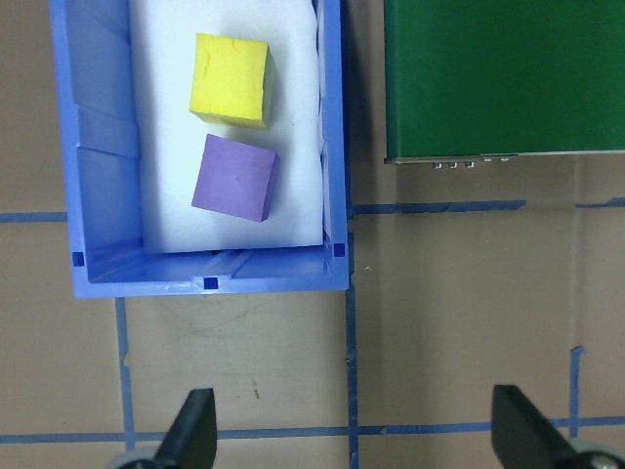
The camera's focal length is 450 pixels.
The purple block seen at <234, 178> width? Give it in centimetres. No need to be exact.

6

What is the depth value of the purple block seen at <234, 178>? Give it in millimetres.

370

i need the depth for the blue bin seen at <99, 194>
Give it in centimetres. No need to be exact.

35

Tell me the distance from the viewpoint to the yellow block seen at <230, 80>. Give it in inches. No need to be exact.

14

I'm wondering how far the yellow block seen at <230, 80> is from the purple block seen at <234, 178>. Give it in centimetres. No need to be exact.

8

